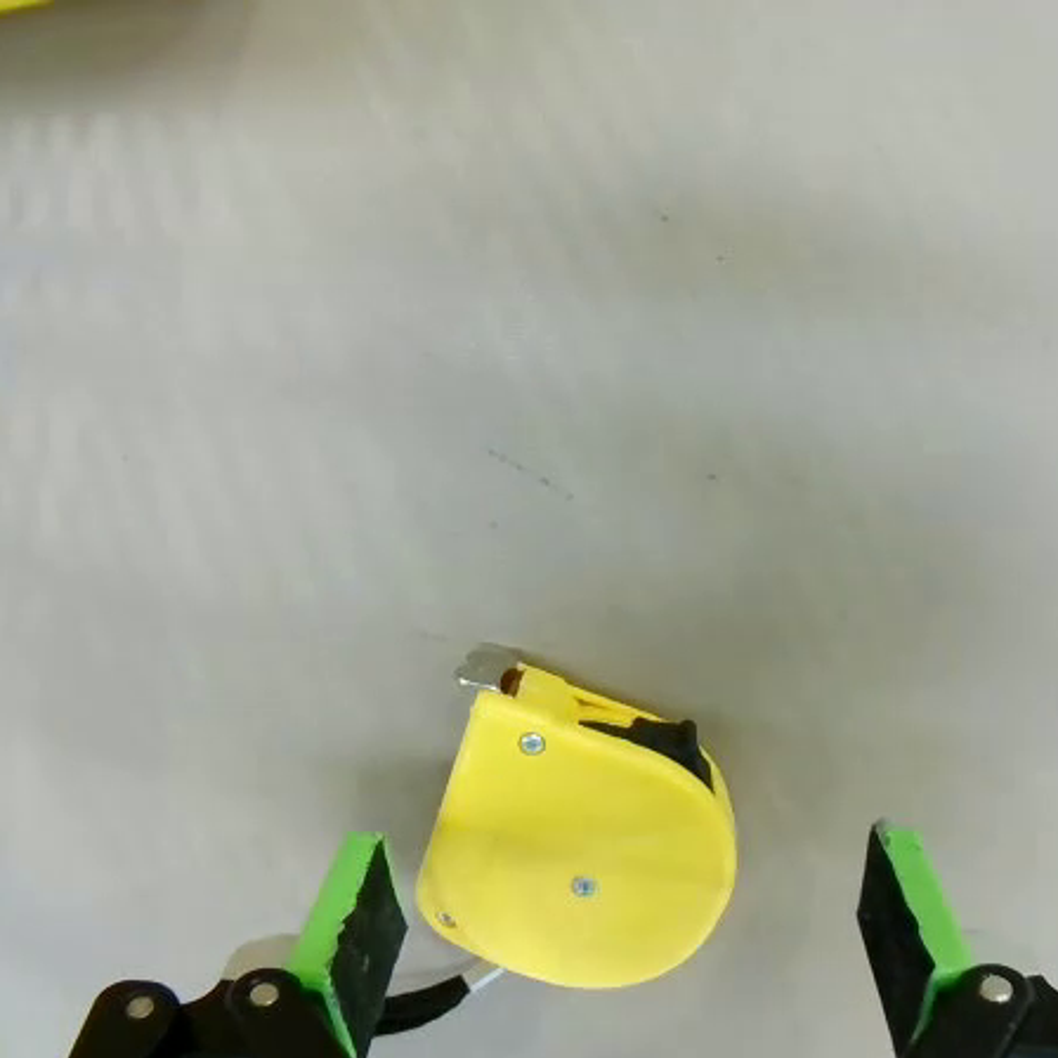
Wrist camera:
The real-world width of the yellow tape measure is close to 54 mm.
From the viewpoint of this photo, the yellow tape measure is 149 mm away.
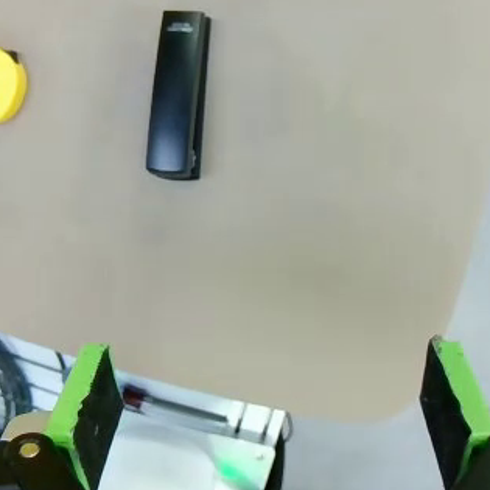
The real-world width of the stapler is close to 34 mm.
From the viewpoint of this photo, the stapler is 362 mm away.
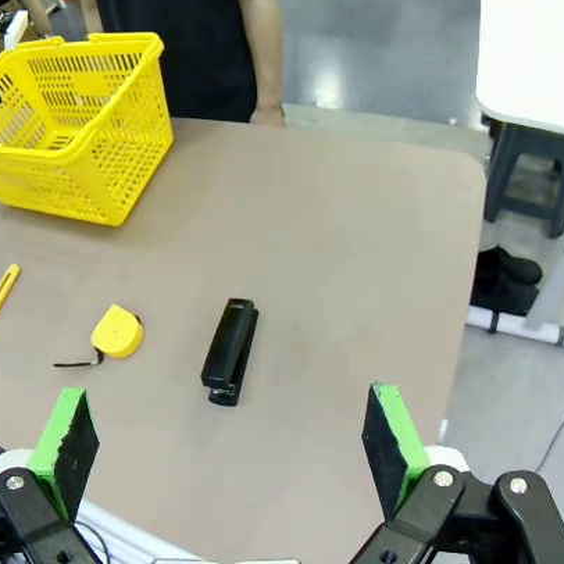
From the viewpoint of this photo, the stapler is 527 mm away.
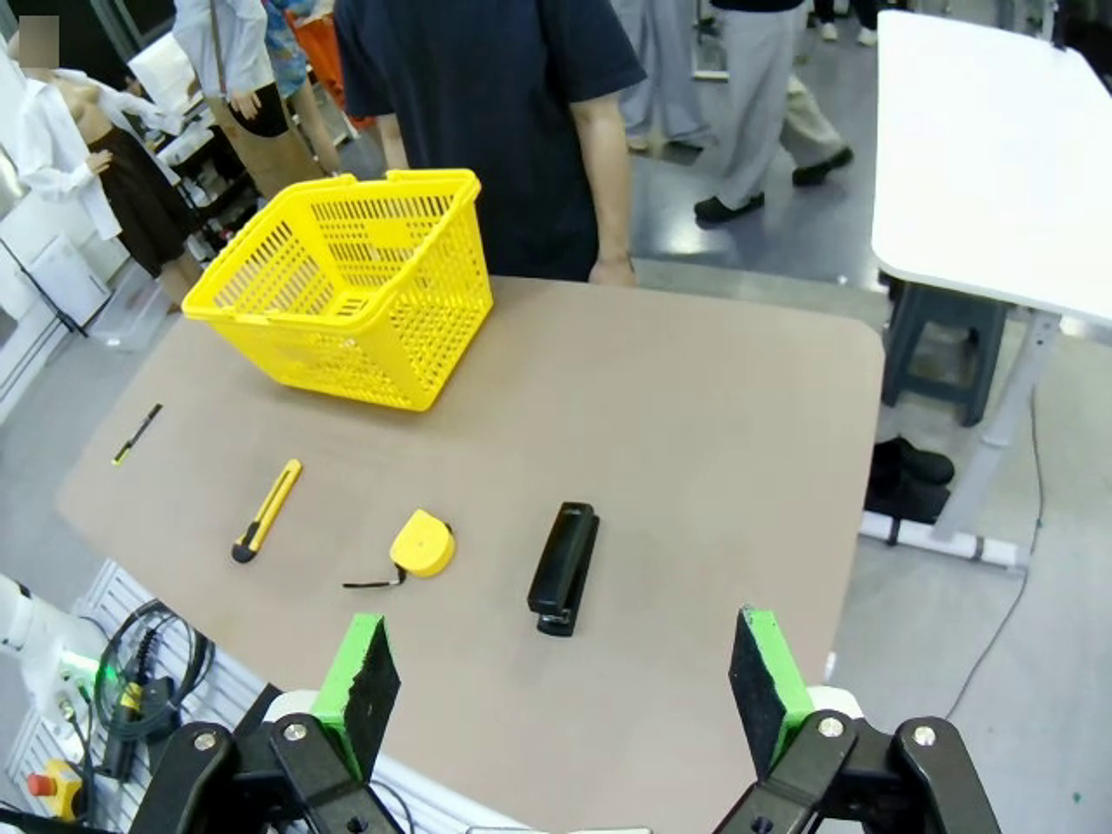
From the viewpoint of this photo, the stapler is 528 mm away.
